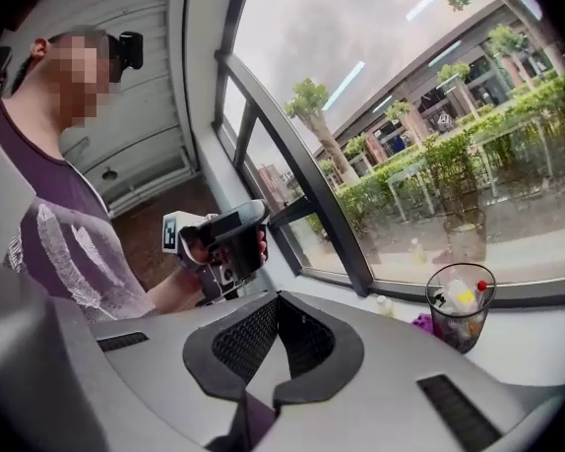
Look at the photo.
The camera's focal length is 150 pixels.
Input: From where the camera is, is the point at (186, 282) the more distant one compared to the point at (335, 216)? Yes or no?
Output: No.
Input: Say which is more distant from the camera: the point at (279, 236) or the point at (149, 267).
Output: The point at (149, 267).
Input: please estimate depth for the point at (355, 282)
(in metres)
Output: Approximately 0.776m.
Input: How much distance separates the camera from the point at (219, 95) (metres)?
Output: Approximately 1.147m.
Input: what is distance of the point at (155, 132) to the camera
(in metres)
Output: Approximately 1.324m.
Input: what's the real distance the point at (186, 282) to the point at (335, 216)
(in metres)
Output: Approximately 0.708m.
